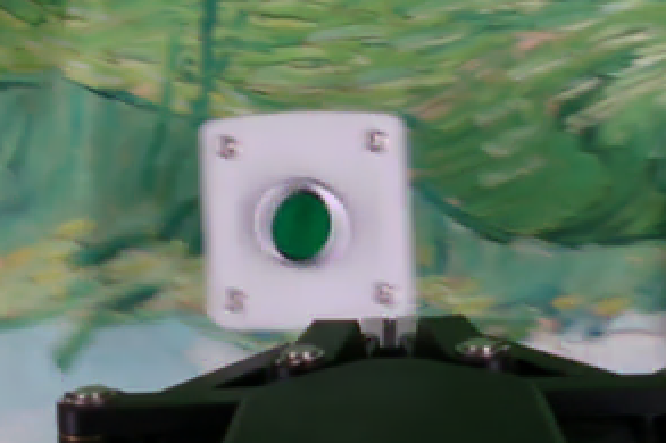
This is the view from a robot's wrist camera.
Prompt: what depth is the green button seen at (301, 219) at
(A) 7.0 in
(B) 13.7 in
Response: (B)

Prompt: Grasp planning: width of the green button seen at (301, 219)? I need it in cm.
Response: 2.0 cm

